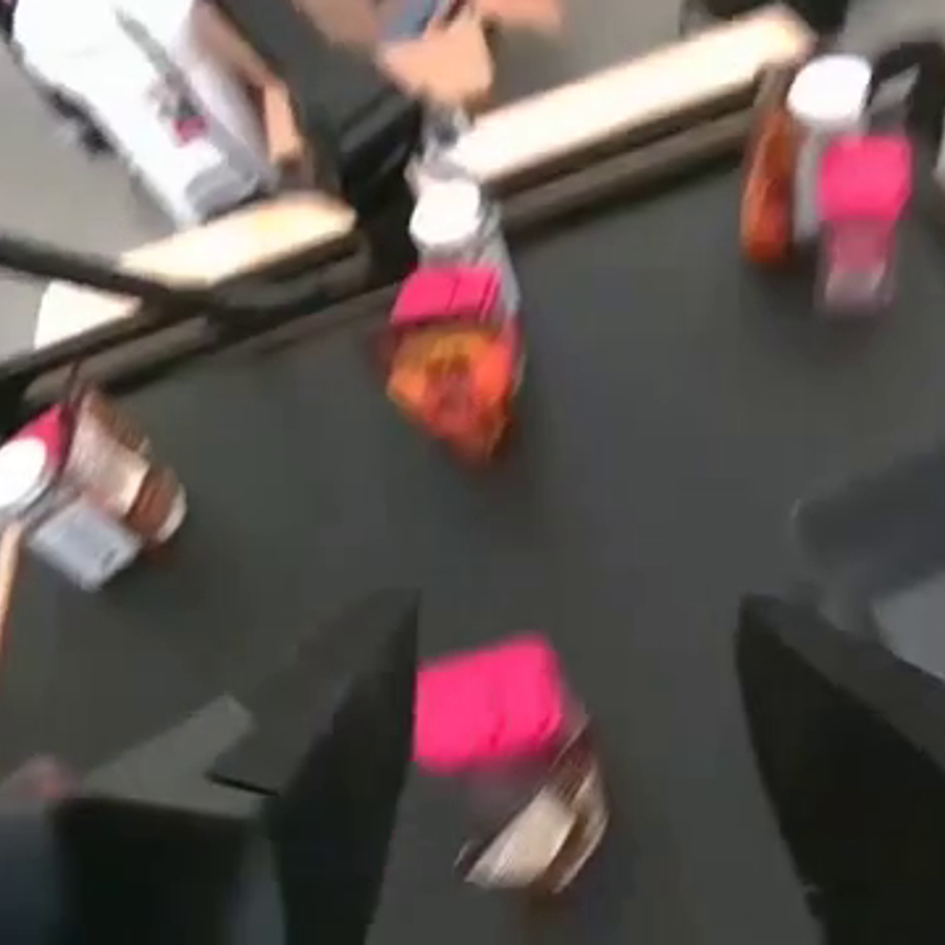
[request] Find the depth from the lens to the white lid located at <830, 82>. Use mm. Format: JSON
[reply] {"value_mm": 540}
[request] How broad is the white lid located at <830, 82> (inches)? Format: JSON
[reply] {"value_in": 1.9}
